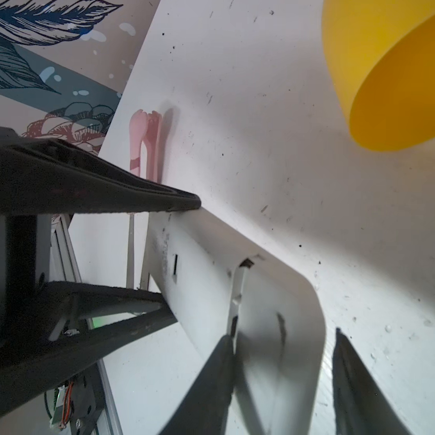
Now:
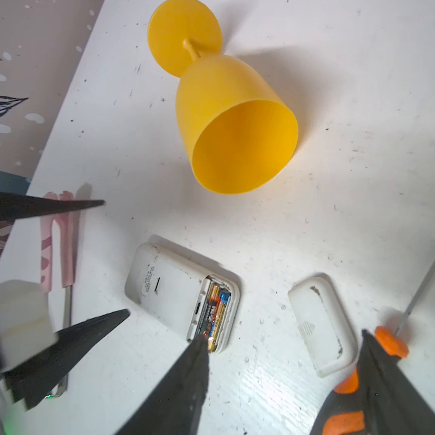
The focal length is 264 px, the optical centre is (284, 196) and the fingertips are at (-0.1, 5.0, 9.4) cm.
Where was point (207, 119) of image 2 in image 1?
[405, 28]
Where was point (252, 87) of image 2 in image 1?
out of view
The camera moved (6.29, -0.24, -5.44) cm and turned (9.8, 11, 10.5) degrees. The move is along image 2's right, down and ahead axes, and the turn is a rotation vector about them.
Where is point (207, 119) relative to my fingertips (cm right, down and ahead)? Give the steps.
Match in image 1: (405, 28)
Lens distortion: small
Without the rotation = (405, 28) rotated by (-9.8, -11, -10.5) degrees = (317, 81)
Shift in x = 317 - 207 = 110 px
Pixels from centre = 317 - 284 = 33 px
Depth = (focal length × move right - pixels from centre × move ahead) / shift = (264 × 6.29 - 33 × (-5.44)) / 110 = (1660.56 - (-179.52)) / 110 = 1840.08 / 110 = 16.7 cm
Right of the camera ≈ -4.9 cm
Down from the camera ≈ -4.6 cm
Offset = (right, down, depth) - fingertips = (-4.9, -4.6, 16.7) - (-0.1, 5.0, 9.4) = (-4.8, -9.6, 7.3) cm
Between the fingers? no
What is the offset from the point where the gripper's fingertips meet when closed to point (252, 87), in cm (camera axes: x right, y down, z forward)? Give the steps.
Match in image 1: out of view, so can't triangulate
Depth ≈ 17.2 cm
Right of the camera ≈ -2.1 cm
Down from the camera ≈ -6.7 cm
Offset = (right, down, depth) - fingertips = (-2.1, -6.7, 17.2) - (-0.1, 5.0, 9.4) = (-2.0, -11.7, 7.8) cm
Between the fingers? no
